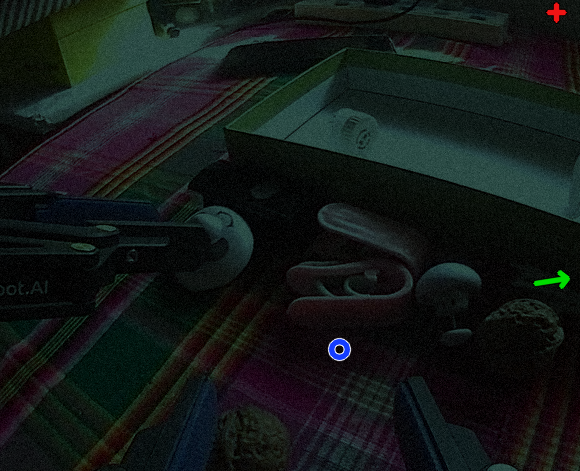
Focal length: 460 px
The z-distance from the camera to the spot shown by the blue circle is 16.9 cm.
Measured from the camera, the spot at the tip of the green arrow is 17.0 cm away.
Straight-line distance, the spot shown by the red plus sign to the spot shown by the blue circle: 57.1 cm.
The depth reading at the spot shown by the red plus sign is 47.9 cm.
